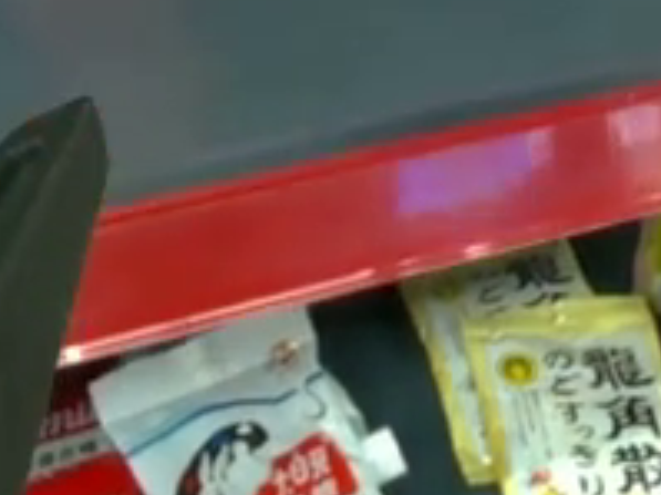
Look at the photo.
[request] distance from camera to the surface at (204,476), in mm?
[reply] 654 millimetres
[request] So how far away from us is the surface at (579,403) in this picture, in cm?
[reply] 69.0 centimetres
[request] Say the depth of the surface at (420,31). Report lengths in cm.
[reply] 33.7 centimetres
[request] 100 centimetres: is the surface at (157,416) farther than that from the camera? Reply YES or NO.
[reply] NO
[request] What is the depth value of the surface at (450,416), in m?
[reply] 0.712 metres
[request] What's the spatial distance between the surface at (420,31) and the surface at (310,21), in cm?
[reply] 3.6 centimetres
